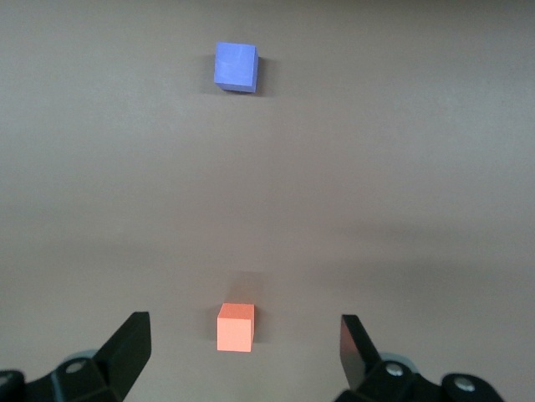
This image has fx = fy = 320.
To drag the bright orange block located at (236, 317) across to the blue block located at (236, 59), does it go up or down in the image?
Up.
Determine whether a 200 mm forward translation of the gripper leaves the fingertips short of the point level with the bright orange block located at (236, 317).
Yes.
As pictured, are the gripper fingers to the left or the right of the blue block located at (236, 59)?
Right.
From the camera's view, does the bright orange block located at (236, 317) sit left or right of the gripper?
Left.
